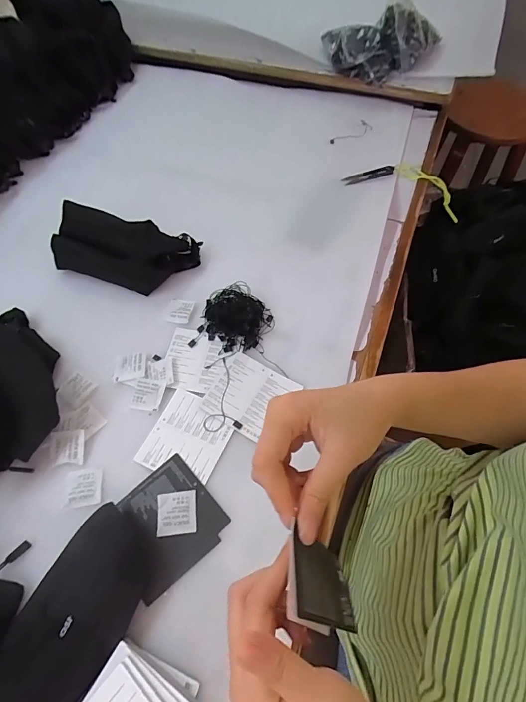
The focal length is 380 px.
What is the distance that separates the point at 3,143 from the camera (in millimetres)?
669

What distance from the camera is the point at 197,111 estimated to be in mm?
757

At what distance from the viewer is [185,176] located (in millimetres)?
733

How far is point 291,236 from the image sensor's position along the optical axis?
0.798 m

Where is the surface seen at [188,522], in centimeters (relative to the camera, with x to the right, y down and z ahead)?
(-7.8, 17.9, 39.4)

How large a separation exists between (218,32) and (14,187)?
20.22 inches

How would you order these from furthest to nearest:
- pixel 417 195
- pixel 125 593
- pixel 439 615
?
pixel 417 195, pixel 125 593, pixel 439 615

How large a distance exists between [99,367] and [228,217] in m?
0.442

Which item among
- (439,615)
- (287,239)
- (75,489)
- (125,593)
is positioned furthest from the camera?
(287,239)

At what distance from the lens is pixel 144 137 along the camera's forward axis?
727 mm

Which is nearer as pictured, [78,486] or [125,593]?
[125,593]

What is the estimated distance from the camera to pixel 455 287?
768mm

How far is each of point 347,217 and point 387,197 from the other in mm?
83

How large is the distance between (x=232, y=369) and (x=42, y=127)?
0.622m

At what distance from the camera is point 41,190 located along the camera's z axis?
0.711 m

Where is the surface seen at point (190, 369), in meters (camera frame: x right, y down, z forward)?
(-0.095, 0.024, 0.491)

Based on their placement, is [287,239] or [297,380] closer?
[297,380]

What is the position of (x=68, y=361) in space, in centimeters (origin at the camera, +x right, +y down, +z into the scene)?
(-25.9, 1.4, 50.2)

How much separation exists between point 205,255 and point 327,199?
0.887ft

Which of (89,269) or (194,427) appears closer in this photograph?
(194,427)

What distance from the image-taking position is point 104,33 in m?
0.793

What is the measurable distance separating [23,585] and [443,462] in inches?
17.72

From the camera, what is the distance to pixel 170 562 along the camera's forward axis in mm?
378
